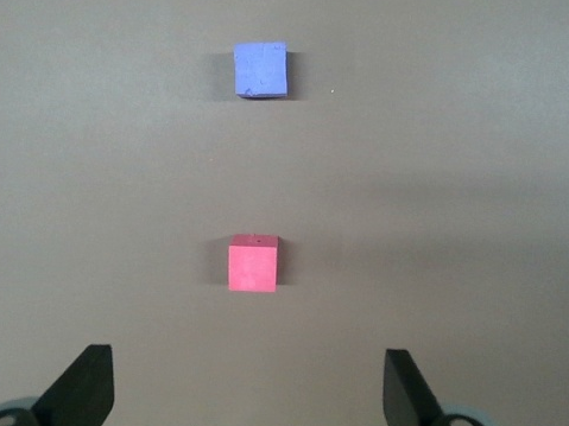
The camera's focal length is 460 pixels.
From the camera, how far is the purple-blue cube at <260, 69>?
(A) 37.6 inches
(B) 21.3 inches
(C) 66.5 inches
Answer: B
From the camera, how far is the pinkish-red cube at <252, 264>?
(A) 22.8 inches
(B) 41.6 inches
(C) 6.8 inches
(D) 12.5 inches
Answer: A
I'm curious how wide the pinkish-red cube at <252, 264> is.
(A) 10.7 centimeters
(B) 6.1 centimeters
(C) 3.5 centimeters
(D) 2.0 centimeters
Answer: B
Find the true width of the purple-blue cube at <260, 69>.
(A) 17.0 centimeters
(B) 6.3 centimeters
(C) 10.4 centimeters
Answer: B
